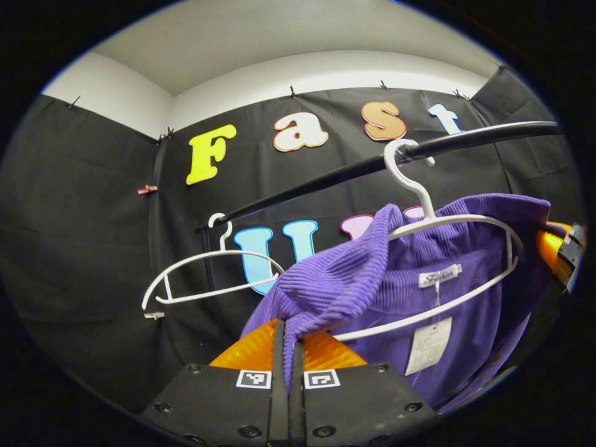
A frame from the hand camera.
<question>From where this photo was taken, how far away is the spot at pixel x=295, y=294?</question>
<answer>12.5 cm</answer>
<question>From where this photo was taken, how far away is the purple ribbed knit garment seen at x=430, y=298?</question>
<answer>14.6 cm</answer>
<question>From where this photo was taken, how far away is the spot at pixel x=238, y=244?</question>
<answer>75.6 cm</answer>
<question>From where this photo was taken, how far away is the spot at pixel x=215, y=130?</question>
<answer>85.6 cm</answer>
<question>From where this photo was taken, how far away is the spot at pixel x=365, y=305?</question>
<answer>9.9 cm</answer>
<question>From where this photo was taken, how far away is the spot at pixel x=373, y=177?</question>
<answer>70.1 cm</answer>
